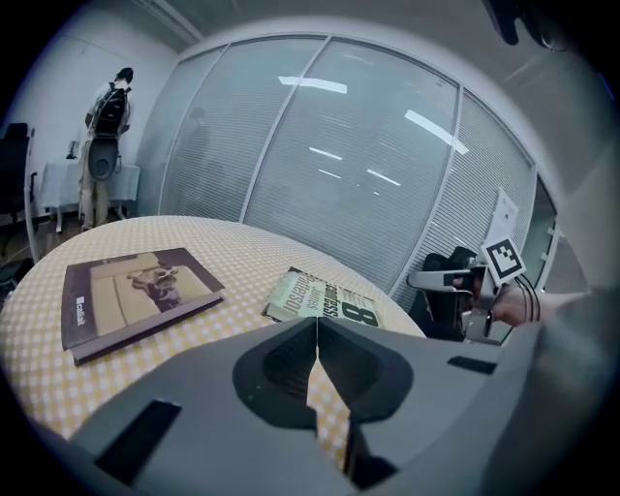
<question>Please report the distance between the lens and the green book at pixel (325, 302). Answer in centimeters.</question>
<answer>roughly 29.7 centimetres</answer>
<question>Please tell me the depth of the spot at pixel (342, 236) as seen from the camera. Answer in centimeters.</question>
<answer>roughly 84.4 centimetres</answer>
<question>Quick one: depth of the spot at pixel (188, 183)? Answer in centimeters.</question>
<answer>roughly 94.3 centimetres</answer>
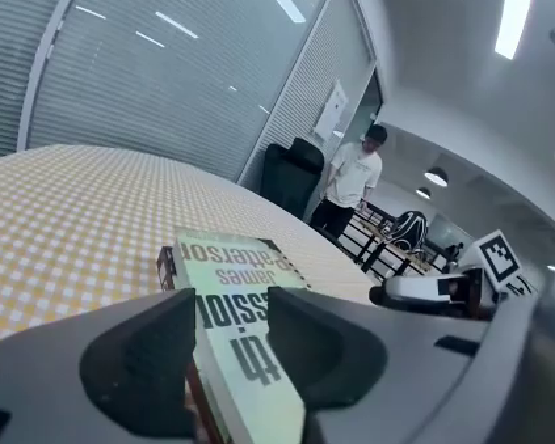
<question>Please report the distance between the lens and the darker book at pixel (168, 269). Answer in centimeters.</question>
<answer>roughly 20.4 centimetres</answer>
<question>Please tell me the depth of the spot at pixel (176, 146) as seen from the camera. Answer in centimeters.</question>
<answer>roughly 76.1 centimetres</answer>
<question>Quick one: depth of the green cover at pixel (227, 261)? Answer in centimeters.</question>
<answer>roughly 22.0 centimetres</answer>
